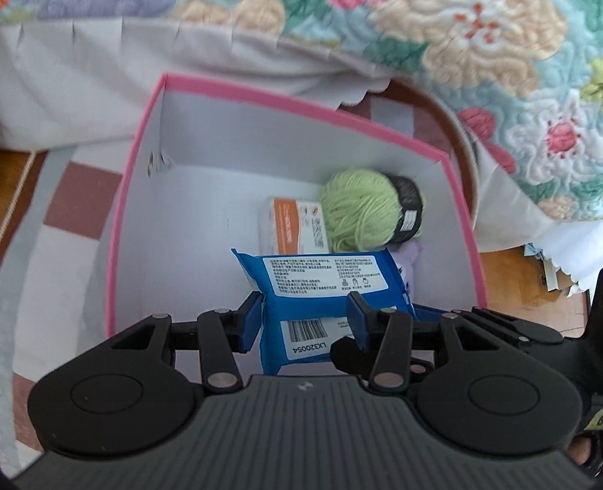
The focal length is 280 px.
[request] Does the orange-and-white carton at [293, 229] lie farther from the camera than the surface at [314, 316]? Answer yes or no.
[reply] yes
[request] Does the open pink box at [123, 226] lie farther from the camera than the striped rug at [73, 195]? Answer yes or no.
[reply] no
[request] Does the surface at [108, 215] lie farther from the camera than the blue wipes pack at [324, 286]? Answer yes or no.
[reply] yes
